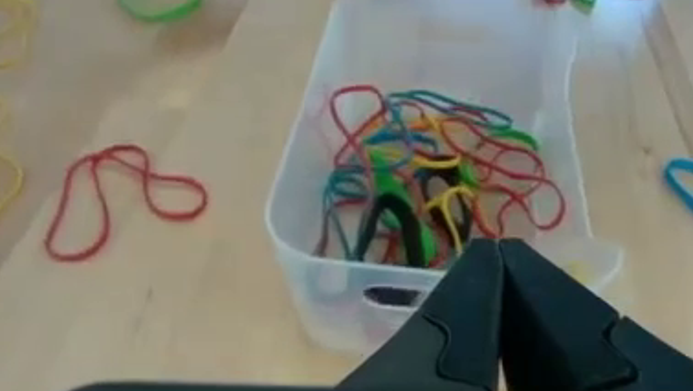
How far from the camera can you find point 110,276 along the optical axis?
307mm

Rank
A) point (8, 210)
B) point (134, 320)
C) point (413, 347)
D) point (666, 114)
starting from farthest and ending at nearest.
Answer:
1. point (666, 114)
2. point (8, 210)
3. point (134, 320)
4. point (413, 347)

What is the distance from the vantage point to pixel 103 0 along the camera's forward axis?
47.4 centimetres

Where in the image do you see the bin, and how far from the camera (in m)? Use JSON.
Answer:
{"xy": [459, 167], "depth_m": 0.324}

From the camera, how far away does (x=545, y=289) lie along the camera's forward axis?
0.08 m

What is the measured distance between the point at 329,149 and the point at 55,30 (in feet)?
0.76

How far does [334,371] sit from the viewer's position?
27.2 centimetres

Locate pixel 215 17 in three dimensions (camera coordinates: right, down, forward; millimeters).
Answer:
(-98, -136, 461)

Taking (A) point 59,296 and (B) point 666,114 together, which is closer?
(A) point 59,296

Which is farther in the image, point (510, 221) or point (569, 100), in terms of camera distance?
point (569, 100)

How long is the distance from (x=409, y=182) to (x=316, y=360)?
103 mm

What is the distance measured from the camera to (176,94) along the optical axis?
0.40 metres

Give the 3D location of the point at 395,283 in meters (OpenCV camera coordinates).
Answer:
(0.018, 0.032, 0.218)

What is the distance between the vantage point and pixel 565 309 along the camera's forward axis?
0.07 m

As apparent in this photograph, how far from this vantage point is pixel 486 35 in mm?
457

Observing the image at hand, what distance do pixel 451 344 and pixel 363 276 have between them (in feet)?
0.50

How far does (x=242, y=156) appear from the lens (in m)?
0.36

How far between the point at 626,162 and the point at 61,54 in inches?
15.14
